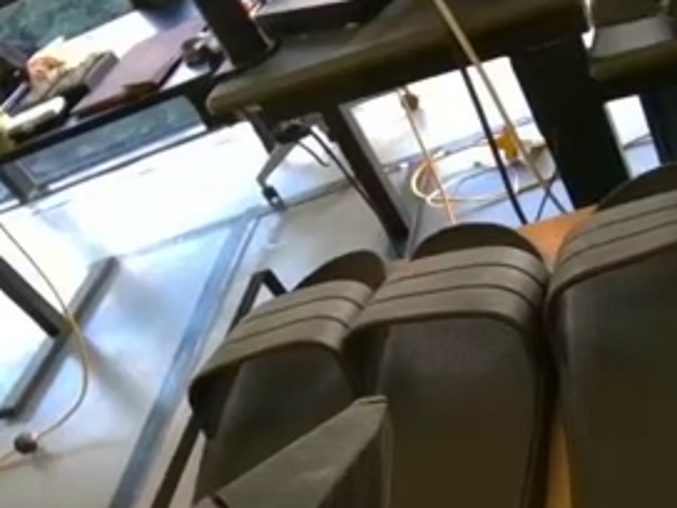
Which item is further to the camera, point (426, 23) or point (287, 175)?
point (287, 175)

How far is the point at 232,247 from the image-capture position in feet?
9.72

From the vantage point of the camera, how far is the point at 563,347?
1.102 feet

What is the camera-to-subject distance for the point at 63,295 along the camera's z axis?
3328 millimetres

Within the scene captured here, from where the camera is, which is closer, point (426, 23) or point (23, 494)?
point (426, 23)

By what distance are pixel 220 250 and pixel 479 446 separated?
8.866 feet

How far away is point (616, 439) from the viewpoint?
0.963 feet

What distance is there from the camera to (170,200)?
3.55 metres

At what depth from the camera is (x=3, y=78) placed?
2.43m

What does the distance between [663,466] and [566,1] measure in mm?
569

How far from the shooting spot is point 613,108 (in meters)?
0.82

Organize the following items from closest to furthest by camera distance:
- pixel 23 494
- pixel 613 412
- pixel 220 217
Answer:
pixel 613 412 < pixel 23 494 < pixel 220 217

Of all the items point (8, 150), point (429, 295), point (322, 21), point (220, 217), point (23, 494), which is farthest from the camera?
point (220, 217)

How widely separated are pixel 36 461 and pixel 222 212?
1131 millimetres

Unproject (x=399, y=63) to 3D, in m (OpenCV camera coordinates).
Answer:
(0.066, -0.195, 0.840)

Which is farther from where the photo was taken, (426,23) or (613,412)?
(426,23)

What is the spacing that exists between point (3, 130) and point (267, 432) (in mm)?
1905

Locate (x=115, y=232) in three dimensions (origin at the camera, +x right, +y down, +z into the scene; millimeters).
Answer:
(-894, -82, 3554)

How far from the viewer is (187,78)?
5.892 feet

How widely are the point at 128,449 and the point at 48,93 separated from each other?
0.96m

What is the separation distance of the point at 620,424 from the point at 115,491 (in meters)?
2.11

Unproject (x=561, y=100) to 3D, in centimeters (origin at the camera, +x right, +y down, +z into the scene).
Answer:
(23.2, -16.0, 81.9)

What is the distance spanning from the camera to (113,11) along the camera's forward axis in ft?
11.80
